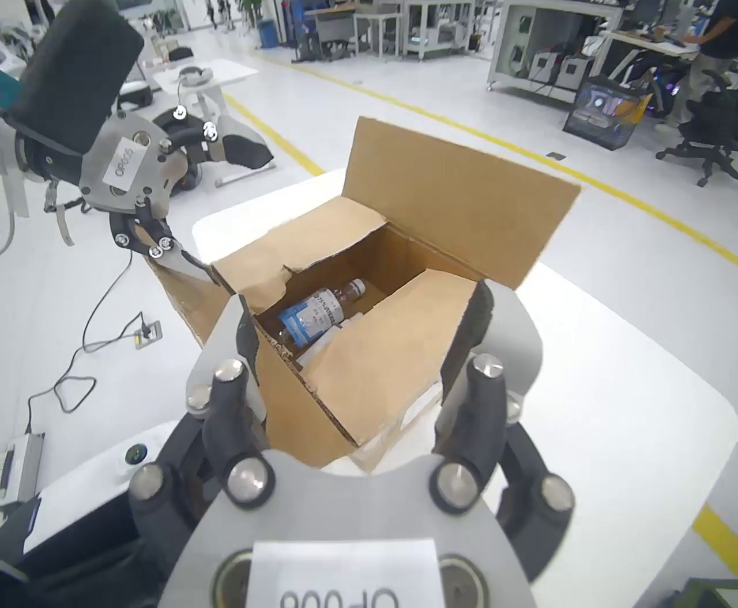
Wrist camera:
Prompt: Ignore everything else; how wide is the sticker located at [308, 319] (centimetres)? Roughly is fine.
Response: 6 cm

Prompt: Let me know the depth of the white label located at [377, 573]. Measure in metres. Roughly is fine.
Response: 0.05 m

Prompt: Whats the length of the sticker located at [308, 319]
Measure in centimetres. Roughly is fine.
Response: 9 cm

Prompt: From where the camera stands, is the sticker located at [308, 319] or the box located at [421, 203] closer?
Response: the box

